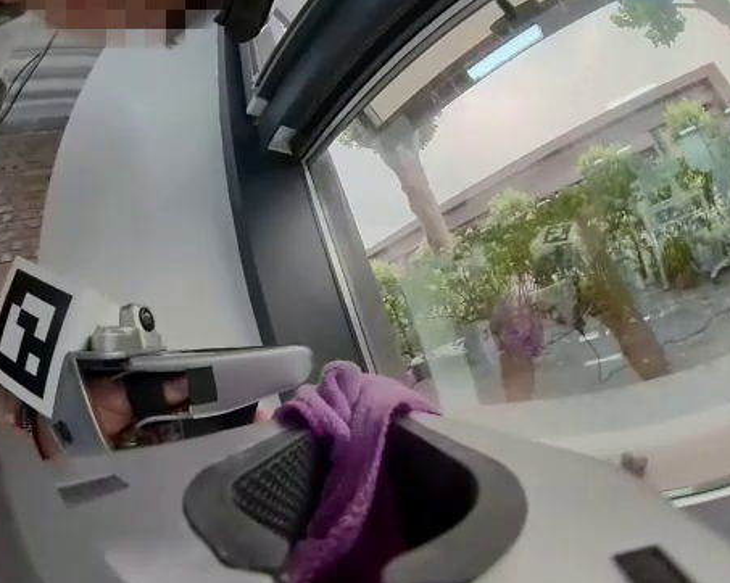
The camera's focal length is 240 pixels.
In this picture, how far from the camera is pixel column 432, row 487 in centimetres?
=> 6.9
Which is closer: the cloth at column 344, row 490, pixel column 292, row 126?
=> cloth at column 344, row 490
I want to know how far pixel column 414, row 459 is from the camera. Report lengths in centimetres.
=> 7.6
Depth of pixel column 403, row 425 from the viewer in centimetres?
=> 8.2
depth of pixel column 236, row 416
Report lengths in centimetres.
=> 13.9
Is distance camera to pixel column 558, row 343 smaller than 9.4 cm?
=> no
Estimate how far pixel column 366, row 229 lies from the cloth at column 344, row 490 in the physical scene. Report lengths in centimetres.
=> 32.1
